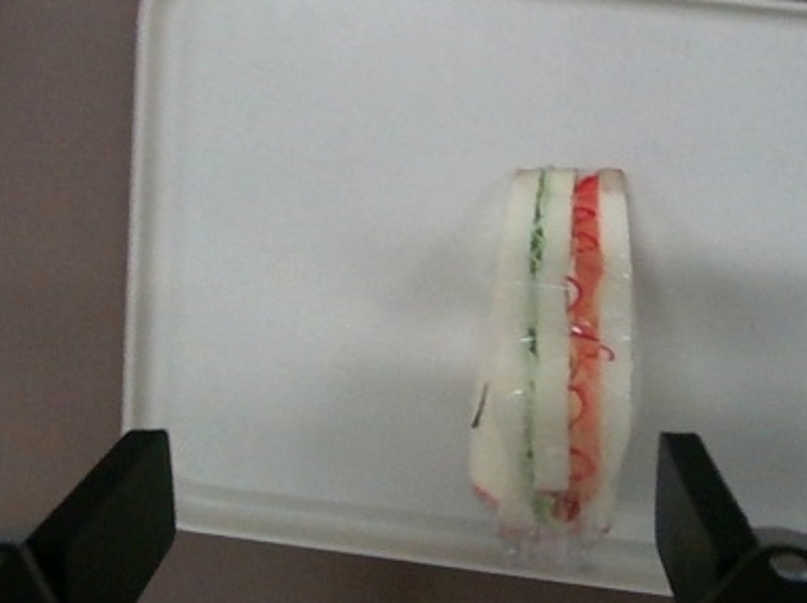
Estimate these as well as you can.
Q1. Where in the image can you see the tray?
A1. [310, 149]

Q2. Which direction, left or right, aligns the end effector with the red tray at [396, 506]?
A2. I don't see any red tray in this image.

